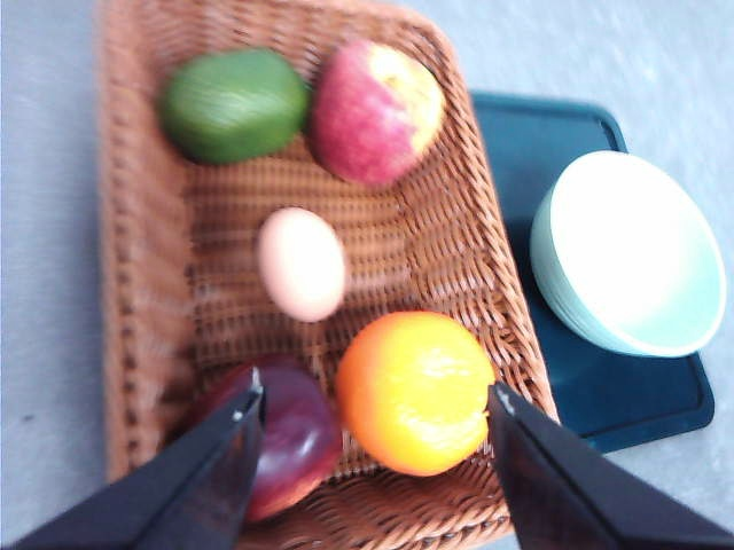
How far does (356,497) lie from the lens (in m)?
0.25

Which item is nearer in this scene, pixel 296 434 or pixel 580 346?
pixel 296 434

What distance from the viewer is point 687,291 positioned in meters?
0.37

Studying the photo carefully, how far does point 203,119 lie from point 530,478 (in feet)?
0.74

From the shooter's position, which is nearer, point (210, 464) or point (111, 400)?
point (210, 464)

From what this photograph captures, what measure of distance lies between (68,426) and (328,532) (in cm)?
12.9

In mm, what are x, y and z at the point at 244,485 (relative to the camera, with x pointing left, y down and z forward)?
(29, 44, 109)

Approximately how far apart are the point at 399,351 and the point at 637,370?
22.3 cm

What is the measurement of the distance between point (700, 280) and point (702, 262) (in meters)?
0.01

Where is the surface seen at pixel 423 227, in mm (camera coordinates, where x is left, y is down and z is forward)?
(-26, -29, 321)

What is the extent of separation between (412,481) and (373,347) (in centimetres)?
7.5

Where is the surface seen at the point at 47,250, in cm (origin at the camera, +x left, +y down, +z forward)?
(16.7, -1.2, 26.2)

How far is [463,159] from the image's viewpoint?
0.30m

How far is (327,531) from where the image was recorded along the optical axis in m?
0.22

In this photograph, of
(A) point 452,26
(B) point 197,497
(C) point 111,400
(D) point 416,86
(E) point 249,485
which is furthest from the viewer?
(A) point 452,26

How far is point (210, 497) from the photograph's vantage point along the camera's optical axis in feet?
0.30

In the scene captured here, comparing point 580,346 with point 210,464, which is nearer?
point 210,464

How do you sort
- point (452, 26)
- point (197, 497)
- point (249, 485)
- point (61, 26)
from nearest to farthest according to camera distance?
point (197, 497) → point (249, 485) → point (61, 26) → point (452, 26)

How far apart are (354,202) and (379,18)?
0.11 meters

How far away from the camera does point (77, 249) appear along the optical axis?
26.7 cm

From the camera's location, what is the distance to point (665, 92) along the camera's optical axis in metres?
0.51

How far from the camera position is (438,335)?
246mm

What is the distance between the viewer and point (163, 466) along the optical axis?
0.290 feet
